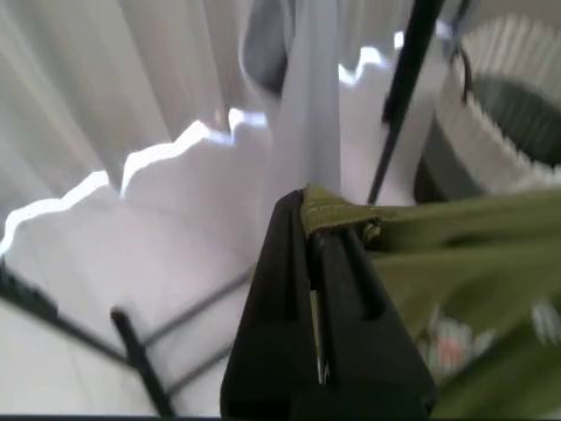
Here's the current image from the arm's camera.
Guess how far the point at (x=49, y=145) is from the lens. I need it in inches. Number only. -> 42.4
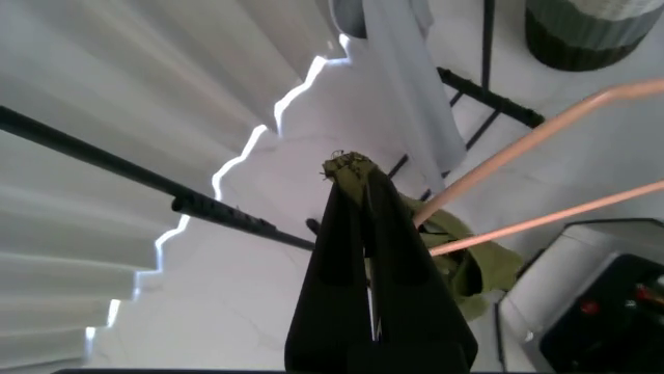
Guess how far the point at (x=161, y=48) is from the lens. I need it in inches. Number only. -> 38.5
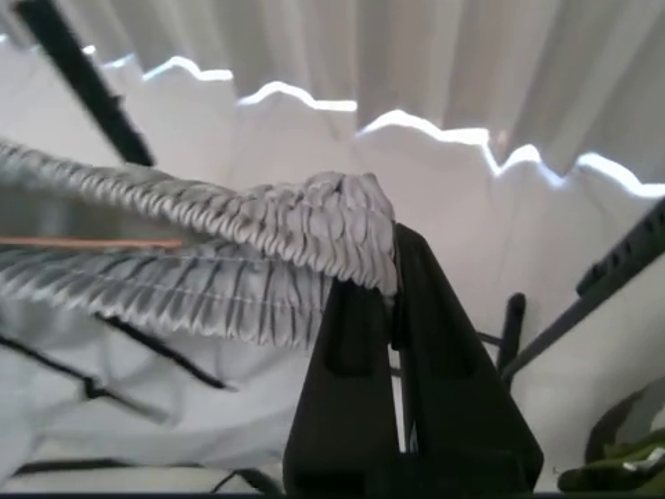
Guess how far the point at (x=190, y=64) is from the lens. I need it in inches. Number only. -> 60.0
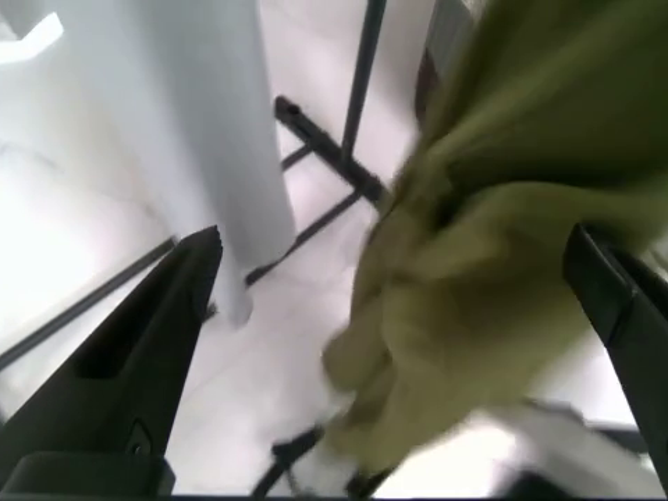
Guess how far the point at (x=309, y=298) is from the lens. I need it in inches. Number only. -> 31.6
